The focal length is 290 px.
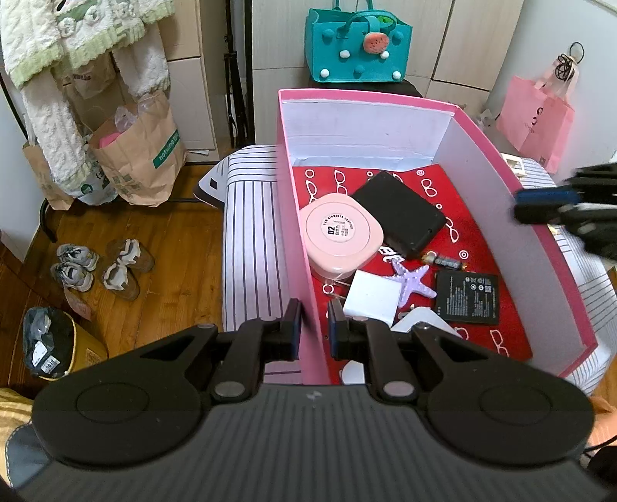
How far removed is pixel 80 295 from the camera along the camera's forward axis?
84.7cm

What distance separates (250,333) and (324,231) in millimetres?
166

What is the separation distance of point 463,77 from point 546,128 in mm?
429

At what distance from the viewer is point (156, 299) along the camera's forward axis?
35.55 inches

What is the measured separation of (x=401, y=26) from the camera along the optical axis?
0.63m

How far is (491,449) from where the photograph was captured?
0.03 metres

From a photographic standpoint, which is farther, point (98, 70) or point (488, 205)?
point (98, 70)

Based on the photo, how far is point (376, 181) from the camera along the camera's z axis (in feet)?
0.95

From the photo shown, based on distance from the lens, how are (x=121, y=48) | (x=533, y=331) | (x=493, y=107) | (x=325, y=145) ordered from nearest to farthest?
(x=533, y=331), (x=325, y=145), (x=121, y=48), (x=493, y=107)

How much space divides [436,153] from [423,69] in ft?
2.78

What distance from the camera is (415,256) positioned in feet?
0.84

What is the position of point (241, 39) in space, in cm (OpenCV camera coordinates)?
(-26.9, -75.5, 88.2)

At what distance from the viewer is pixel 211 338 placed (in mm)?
81

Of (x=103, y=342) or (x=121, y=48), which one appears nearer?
(x=121, y=48)

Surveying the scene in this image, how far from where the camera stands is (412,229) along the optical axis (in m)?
0.26

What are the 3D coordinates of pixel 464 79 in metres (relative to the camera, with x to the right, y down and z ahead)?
(0.641, -0.670, 0.956)

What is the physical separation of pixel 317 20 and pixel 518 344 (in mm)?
812
